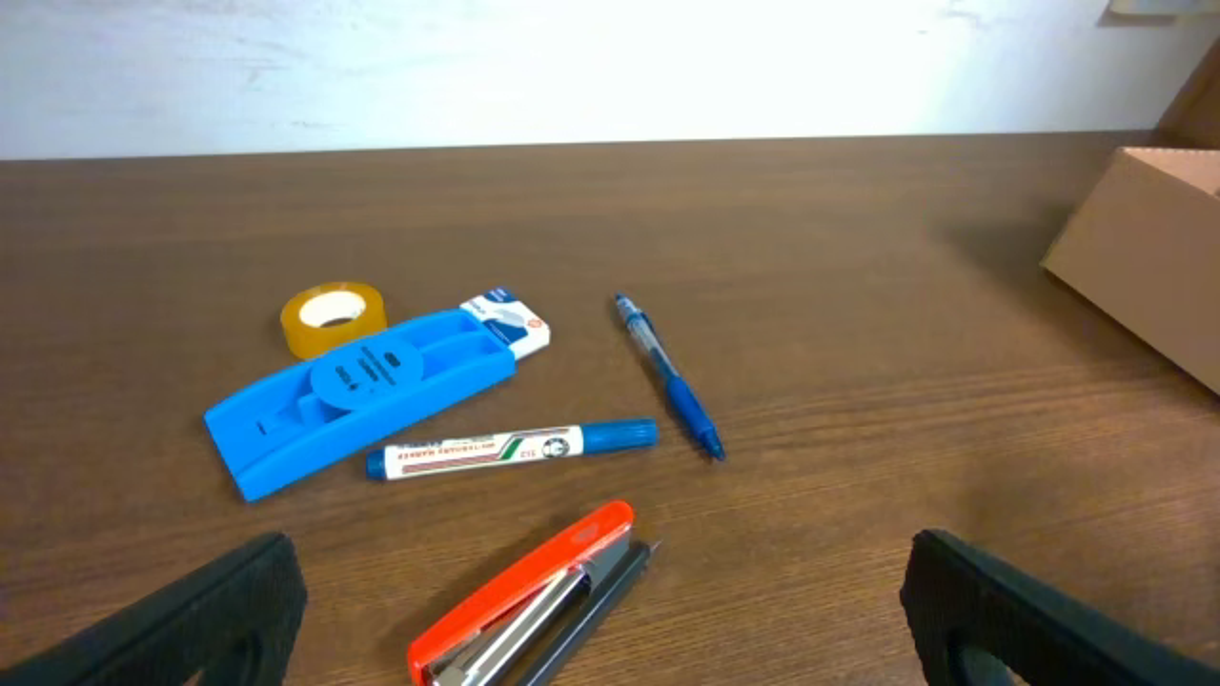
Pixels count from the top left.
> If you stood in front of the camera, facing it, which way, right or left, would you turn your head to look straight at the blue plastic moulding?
Right.
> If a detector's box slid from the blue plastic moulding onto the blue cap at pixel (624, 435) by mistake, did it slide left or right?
Right.
